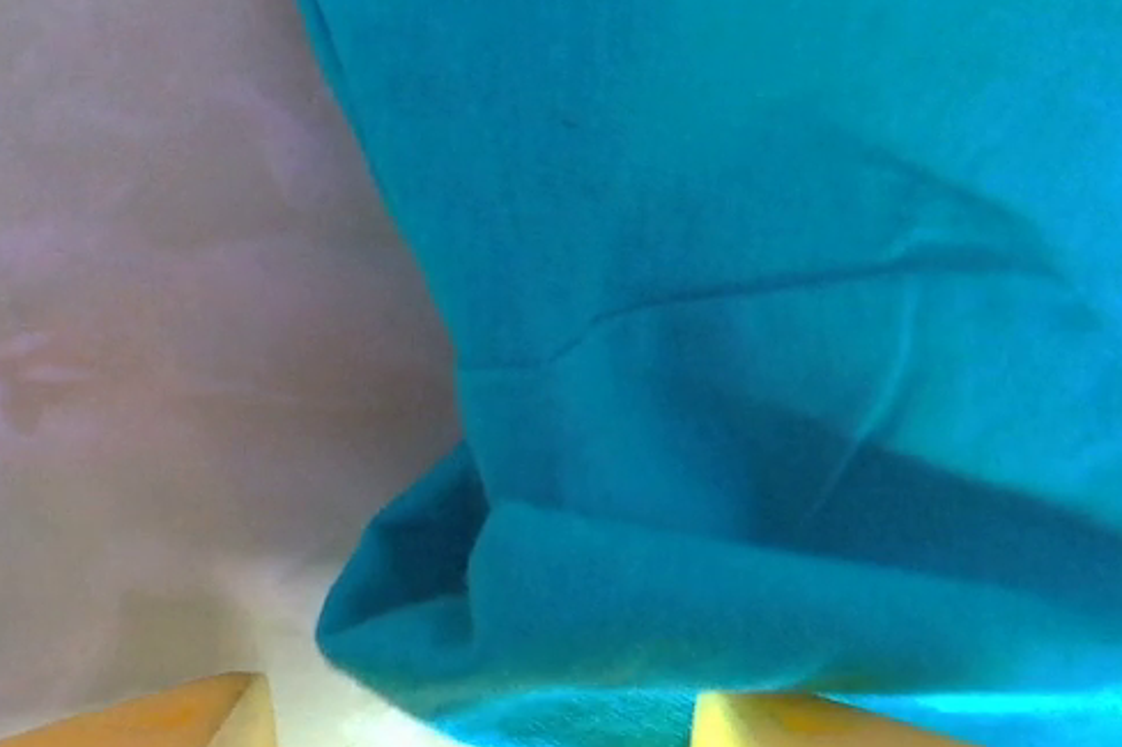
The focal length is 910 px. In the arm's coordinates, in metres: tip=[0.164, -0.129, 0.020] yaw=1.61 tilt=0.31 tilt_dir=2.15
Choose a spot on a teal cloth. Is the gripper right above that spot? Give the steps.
Teal cloth: pixel (785, 150)
Spot straight below the gripper: (481, 663)
Offset right in the image ~ 0.032 m
Offset up in the image ~ 0.052 m
Image right, in the arm's axes = (cos(yaw), sin(yaw)) = (cos(1.61), sin(1.61)) = (-0.039, 0.999)
Image up, in the arm's axes = (-sin(yaw), cos(yaw)) = (-0.999, -0.039)
Move = offset right * image right + offset up * image up = 0.032 * (-0.039, 0.999) + 0.052 * (-0.999, -0.039) = (-0.053, 0.030) m
Target = tip + move = (0.164, -0.129) + (-0.053, 0.030) = (0.111, -0.099) m
Length of the move = sqrt((-0.053)**2 + 0.030**2) = 0.061 m
Lined up (within 0.02 m)? 0.061 >= 0.02, so no
